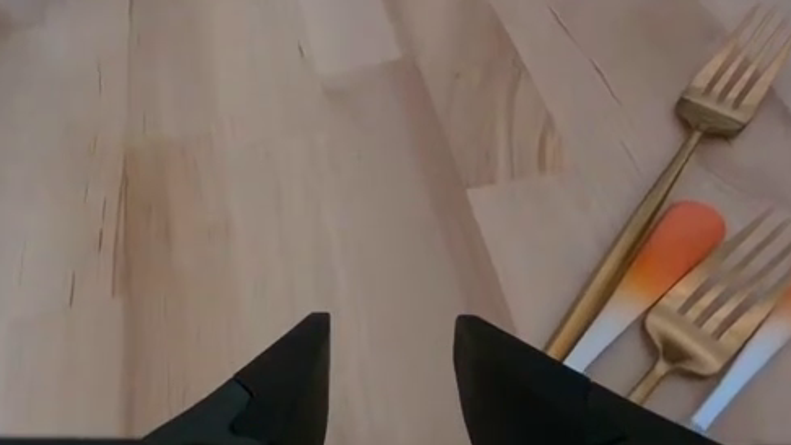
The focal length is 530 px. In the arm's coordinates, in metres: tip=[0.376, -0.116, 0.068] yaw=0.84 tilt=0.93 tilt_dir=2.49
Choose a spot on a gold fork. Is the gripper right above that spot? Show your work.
Gold fork: pixel (705, 318)
Where the gripper would land: (407, 434)
Error right in the image ≈ 0.102 m
Error up in the image ≈ 0.035 m
Image right, in the arm's axes = (cos(yaw), sin(yaw)) = (cos(0.84), sin(0.84)) = (0.667, 0.745)
Image up, in the arm's axes = (-sin(yaw), cos(yaw)) = (-0.745, 0.667)
Move = error right × image right + error up × image up = 0.102 × (0.667, 0.745) + 0.035 × (-0.745, 0.667) = (0.042, 0.099) m
New position = tip + move = (0.376, -0.116) + (0.042, 0.099) = (0.418, -0.017) m
Length of the move = √(0.042² + 0.099²) = 0.108 m
Lined up (within 0.02 m)? 0.108 ≥ 0.02, so no
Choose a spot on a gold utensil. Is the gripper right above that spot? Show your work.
Gold utensil: pixel (728, 90)
Where the gripper would land: (407, 434)
Error right in the image ≈ 0.140 m
Error up in the image ≈ 0.133 m
Image right, in the arm's axes = (cos(yaw), sin(yaw)) = (cos(0.84), sin(0.84)) = (0.667, 0.745)
Image up, in the arm's axes = (-sin(yaw), cos(yaw)) = (-0.745, 0.667)
Move = error right × image right + error up × image up = 0.140 × (0.667, 0.745) + 0.133 × (-0.745, 0.667) = (-0.006, 0.193) m
New position = tip + move = (0.376, -0.116) + (-0.006, 0.193) = (0.370, 0.077) m
Length of the move = √((-0.006)² + 0.193²) = 0.193 m
Lined up (within 0.02 m)? 0.193 ≥ 0.02, so no
